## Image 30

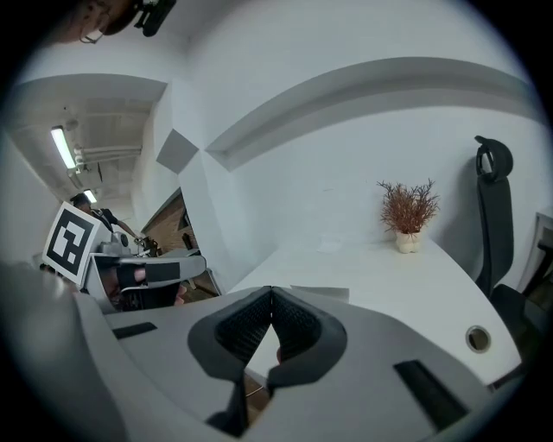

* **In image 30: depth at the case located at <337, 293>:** 28 cm
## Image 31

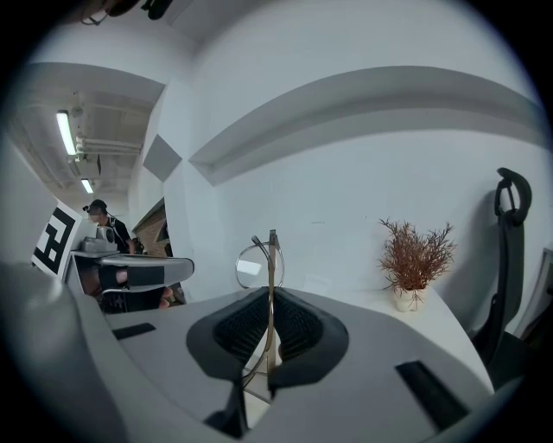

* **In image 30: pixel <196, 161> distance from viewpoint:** 70 cm
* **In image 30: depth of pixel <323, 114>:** 48 cm
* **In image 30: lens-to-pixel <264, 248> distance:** 85 cm
